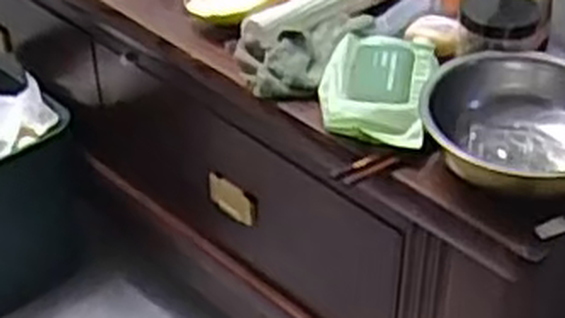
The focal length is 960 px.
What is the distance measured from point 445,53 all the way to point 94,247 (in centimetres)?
60.6

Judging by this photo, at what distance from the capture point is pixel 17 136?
1351mm

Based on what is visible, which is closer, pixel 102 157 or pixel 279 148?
pixel 279 148

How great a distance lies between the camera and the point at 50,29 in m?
1.303

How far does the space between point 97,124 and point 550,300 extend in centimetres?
68.4

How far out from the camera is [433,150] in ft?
2.933

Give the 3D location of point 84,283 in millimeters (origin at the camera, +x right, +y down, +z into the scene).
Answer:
(-280, 178, 1405)

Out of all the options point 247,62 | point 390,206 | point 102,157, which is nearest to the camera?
point 390,206

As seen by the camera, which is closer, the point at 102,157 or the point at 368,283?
the point at 368,283

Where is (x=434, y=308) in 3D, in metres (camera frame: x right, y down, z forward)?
(0.154, 0.152, 0.960)

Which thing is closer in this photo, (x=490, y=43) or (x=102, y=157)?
(x=490, y=43)

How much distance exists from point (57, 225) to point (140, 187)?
125mm

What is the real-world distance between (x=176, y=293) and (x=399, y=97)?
557mm

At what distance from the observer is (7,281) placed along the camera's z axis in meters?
1.361

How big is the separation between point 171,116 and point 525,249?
1.696ft

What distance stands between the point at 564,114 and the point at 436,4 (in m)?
0.265

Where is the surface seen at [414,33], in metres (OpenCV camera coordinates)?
(0.144, -0.137, 1.049)

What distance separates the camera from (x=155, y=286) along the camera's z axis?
4.592ft

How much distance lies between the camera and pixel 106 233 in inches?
54.33

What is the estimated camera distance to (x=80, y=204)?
1351 mm

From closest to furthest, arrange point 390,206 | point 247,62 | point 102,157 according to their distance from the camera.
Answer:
point 390,206, point 247,62, point 102,157

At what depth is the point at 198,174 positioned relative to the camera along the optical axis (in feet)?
3.884

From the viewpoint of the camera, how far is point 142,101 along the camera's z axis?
4.060 ft
